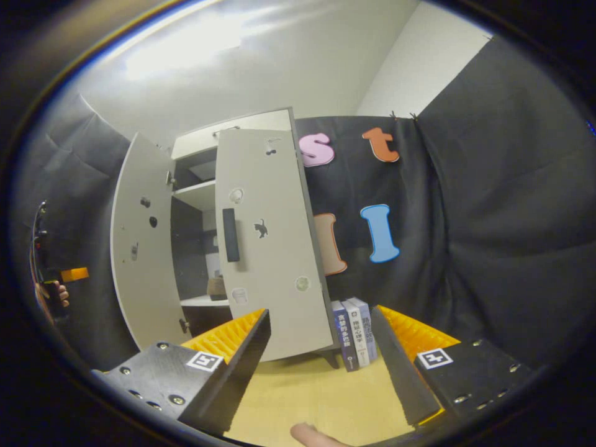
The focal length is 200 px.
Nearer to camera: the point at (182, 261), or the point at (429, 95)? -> The point at (182, 261).
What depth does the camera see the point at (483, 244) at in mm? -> 625 millimetres.
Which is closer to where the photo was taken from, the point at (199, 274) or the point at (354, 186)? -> The point at (199, 274).
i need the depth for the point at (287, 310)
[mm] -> 489 millimetres.
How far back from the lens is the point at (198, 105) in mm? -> 1494 millimetres.
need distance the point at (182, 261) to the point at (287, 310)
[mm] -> 458 millimetres.
